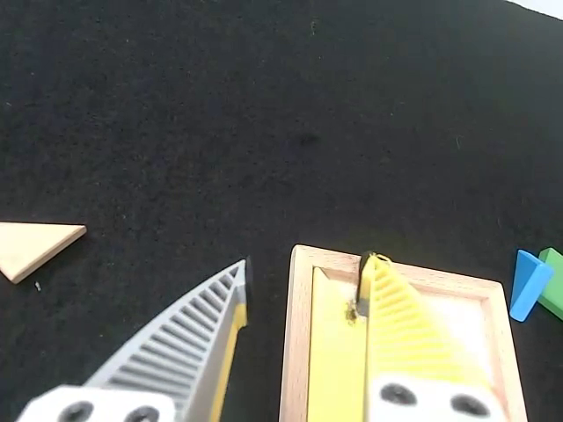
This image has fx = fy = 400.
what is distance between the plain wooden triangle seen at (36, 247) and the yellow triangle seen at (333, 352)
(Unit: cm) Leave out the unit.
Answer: 13.8
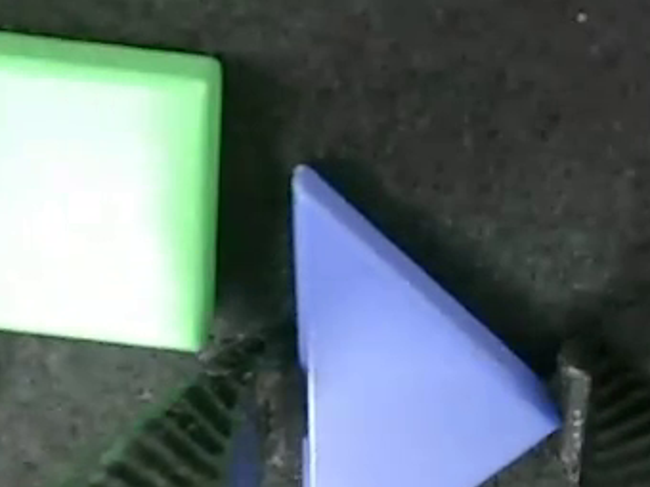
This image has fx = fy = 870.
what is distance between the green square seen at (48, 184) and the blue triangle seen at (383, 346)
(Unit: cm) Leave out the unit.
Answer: 4.4
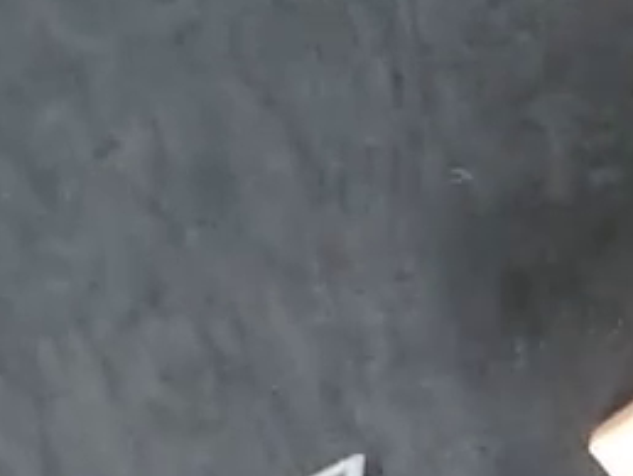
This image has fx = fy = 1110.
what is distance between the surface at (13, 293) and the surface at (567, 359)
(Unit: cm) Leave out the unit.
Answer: 7.5
